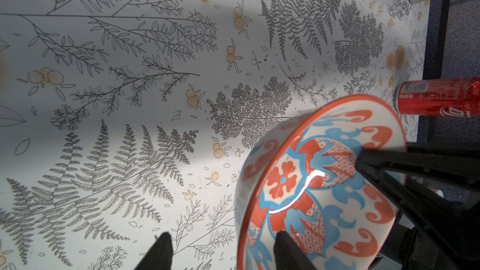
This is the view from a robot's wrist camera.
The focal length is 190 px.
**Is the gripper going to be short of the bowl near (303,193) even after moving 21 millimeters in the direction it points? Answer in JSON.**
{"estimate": true}

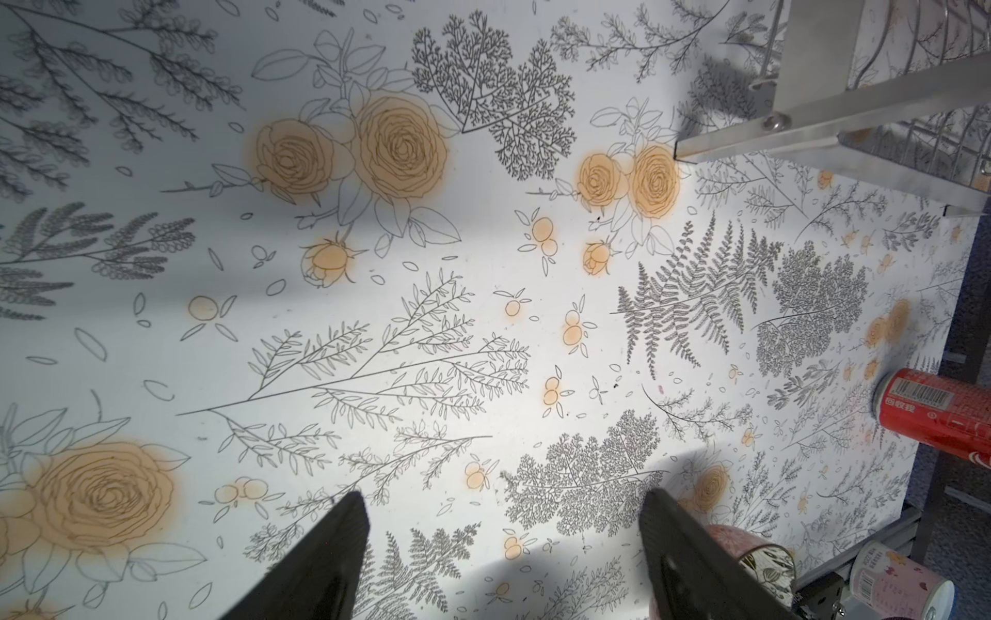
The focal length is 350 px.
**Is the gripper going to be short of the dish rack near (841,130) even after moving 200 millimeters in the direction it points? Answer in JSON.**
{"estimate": false}

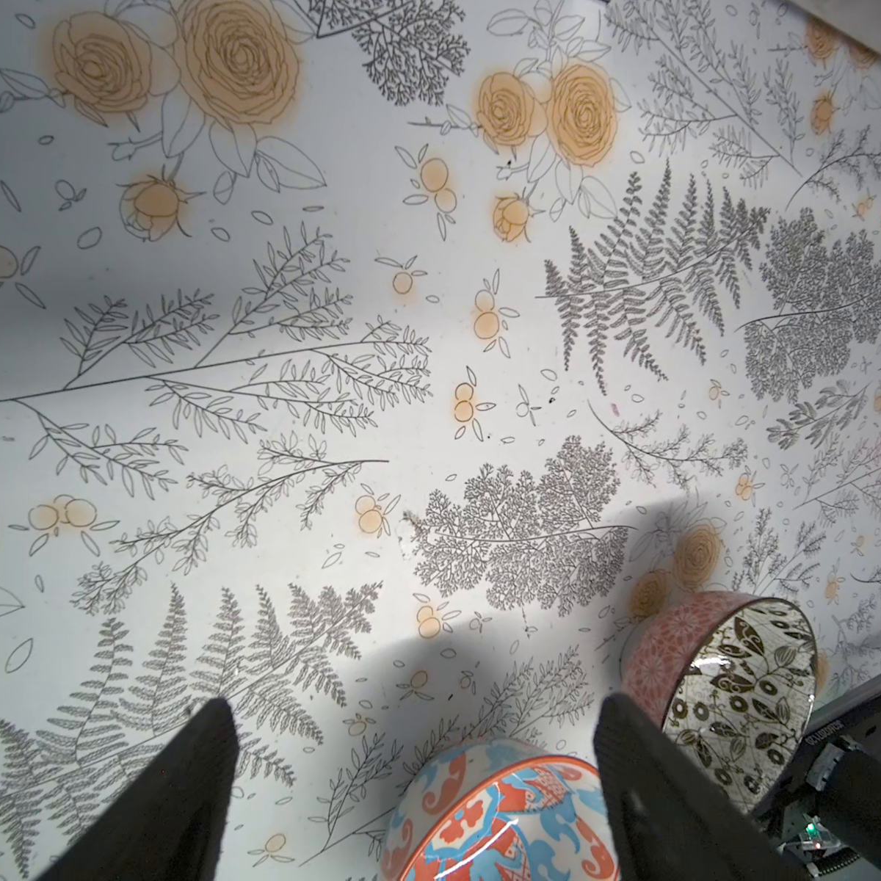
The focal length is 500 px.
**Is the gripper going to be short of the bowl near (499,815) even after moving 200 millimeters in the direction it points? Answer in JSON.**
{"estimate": false}

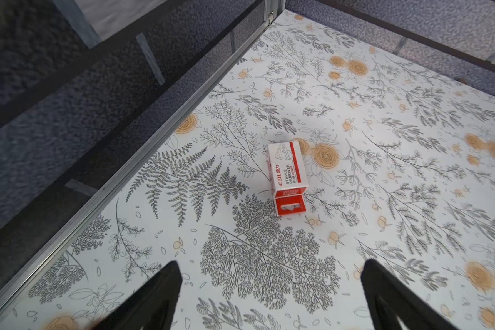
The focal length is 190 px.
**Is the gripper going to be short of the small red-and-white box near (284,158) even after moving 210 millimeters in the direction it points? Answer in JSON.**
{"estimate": false}

